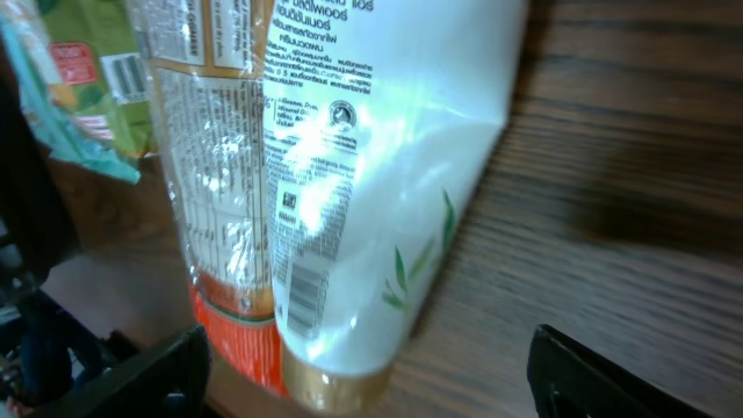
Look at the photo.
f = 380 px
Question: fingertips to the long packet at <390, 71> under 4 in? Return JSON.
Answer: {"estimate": true}

